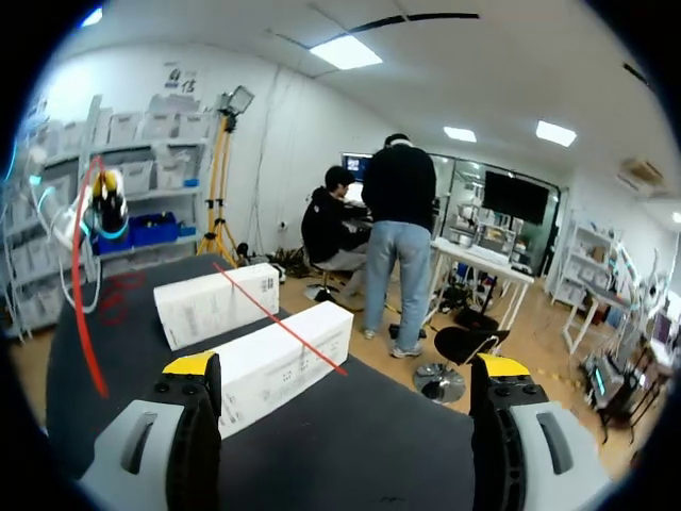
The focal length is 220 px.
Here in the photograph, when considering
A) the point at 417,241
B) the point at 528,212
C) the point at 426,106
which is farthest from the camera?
the point at 426,106

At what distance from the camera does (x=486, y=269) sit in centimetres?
140.1

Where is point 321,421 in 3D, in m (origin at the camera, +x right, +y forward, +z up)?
(-0.037, 0.268, -0.236)

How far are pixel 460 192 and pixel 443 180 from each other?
0.54 metres

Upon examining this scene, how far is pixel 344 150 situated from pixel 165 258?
123.20 inches

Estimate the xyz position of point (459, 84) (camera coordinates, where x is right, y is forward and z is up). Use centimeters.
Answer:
(135.9, 182.4, 212.7)

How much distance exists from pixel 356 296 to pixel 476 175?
15.827 ft

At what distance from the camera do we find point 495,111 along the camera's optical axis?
2.09m

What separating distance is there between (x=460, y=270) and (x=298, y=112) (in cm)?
325.4

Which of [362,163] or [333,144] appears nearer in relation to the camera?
[362,163]

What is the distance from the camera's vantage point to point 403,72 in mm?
1959

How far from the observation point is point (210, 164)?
1555 millimetres

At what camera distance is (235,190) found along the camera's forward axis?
228.6 cm

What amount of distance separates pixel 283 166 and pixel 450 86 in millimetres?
2455

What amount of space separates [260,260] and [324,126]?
224.2cm

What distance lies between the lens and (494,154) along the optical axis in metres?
4.03

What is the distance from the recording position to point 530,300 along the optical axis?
8.768 ft

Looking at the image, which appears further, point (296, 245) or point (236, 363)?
point (296, 245)

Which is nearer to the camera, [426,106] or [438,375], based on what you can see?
[438,375]

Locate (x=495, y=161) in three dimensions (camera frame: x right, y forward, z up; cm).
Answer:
(387.1, 448.5, 258.8)

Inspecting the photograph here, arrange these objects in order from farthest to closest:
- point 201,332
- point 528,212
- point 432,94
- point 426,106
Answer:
point 426,106, point 432,94, point 528,212, point 201,332

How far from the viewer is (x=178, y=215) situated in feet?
5.93

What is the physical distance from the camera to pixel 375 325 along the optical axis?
1.63 metres
